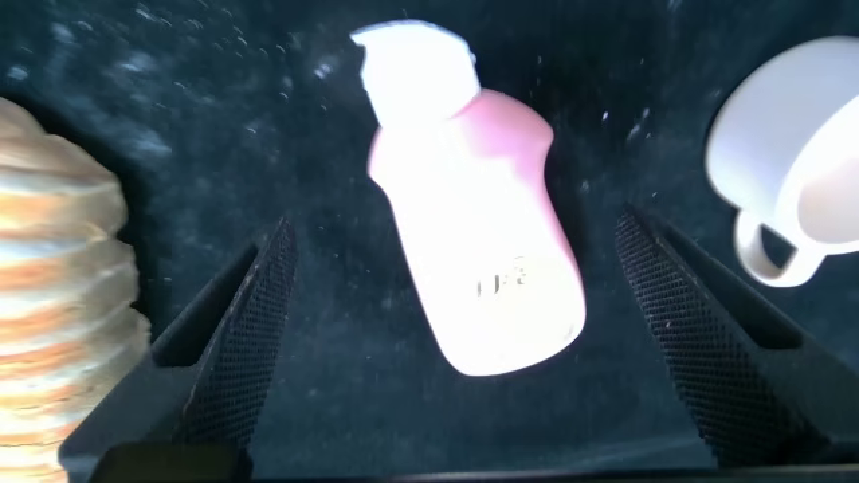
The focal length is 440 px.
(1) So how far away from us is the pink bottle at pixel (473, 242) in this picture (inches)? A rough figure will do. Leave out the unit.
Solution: 5
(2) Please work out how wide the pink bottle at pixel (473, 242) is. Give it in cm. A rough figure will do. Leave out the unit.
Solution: 4
